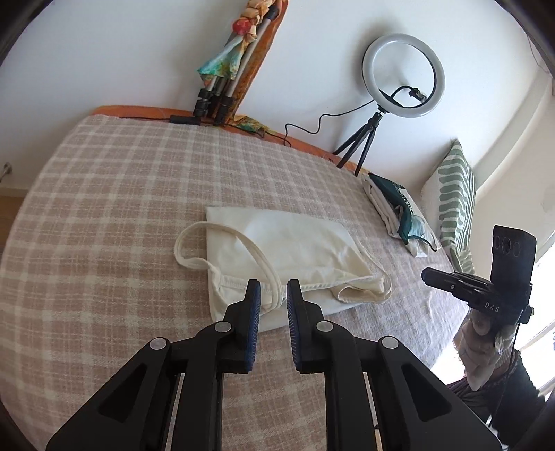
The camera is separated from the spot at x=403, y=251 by 0.452 meters.
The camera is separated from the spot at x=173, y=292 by 0.185 meters.
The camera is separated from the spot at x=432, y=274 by 0.191 meters.
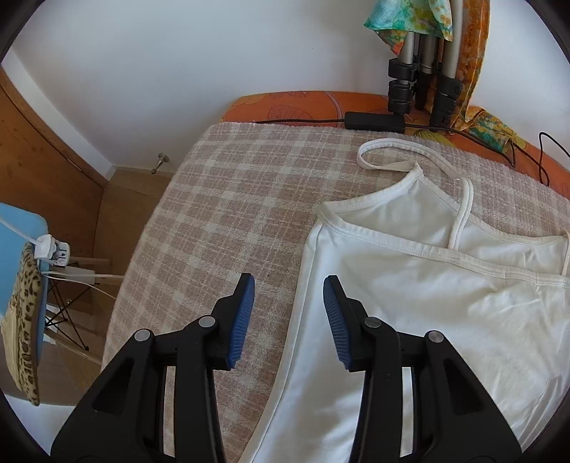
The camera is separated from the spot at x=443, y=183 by 0.164 meters.
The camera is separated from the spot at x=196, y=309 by 0.178 meters.
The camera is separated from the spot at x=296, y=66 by 0.250 meters.
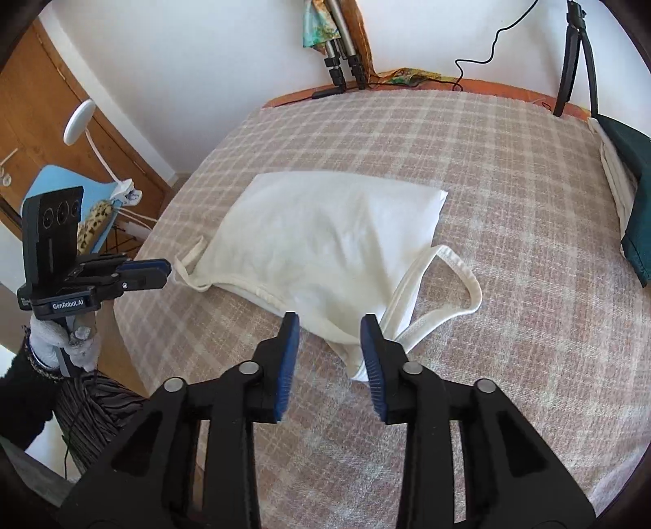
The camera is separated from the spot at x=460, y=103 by 0.272 meters.
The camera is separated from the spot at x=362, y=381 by 0.152 meters.
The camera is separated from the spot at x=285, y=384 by 0.075 meters.
